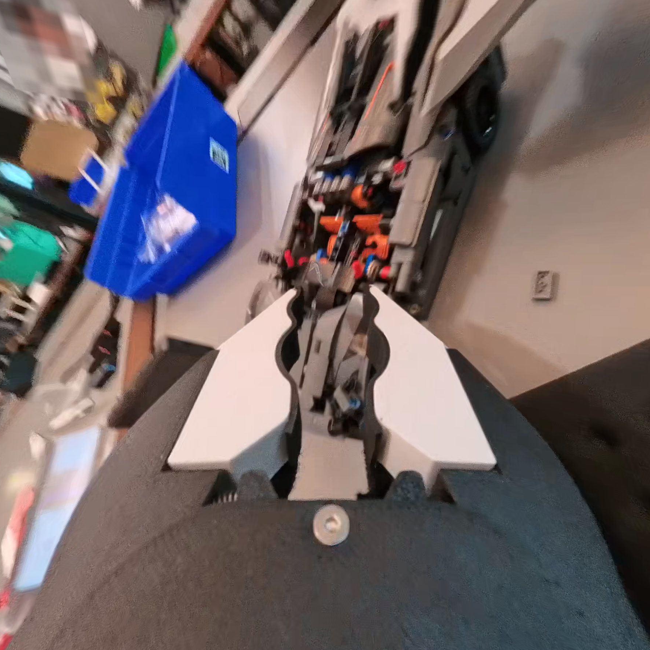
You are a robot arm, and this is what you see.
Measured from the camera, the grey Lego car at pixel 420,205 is 15.4 cm away.
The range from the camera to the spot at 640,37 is 14.8 cm.
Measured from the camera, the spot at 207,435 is 6.9 cm away.
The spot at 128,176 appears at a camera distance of 52.6 cm.
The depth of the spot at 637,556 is 9.5 cm.
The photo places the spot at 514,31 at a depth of 19.8 cm.
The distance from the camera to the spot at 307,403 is 17.1 cm.
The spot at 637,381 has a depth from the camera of 10.7 cm.
